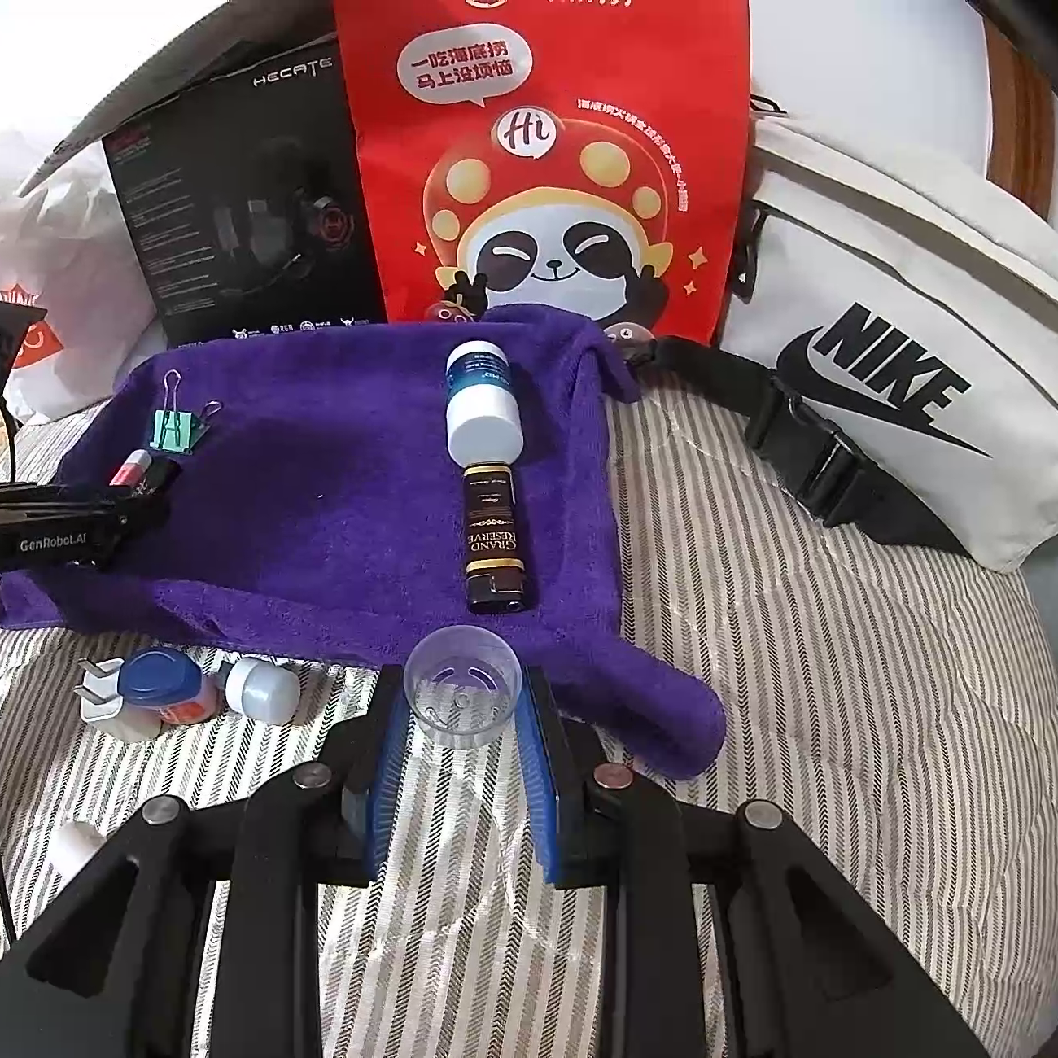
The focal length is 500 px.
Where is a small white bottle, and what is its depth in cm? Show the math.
Position in the image: (485, 431)
Endpoints: (447, 405), (515, 400)
Apparent size = √((515 − 447)² + (405 − 400)²) = 68 px
True size ≈ 3.3 cm
Depth = focal length × true size / apparent size = 500 × 3.3 / 68 = 24.3 cm
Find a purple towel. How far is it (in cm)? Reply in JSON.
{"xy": [309, 534], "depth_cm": 23.2}
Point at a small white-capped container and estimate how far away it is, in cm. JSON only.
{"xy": [259, 688], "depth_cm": 16.6}
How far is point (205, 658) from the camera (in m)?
0.20
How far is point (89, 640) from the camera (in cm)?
20.8
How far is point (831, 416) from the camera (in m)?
0.23
